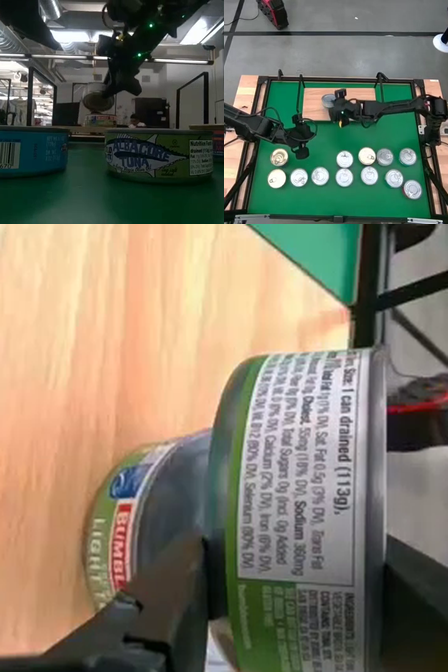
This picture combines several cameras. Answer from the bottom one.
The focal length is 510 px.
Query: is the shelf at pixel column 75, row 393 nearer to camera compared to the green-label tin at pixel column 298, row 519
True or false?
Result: false
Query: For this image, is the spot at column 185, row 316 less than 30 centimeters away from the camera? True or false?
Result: true
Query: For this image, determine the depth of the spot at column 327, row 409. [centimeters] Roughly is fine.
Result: about 10 centimeters
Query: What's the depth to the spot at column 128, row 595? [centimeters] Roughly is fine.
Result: about 8 centimeters
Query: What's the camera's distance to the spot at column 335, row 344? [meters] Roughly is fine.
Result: about 0.29 meters
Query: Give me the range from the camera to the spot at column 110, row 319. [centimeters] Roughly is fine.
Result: about 19 centimeters
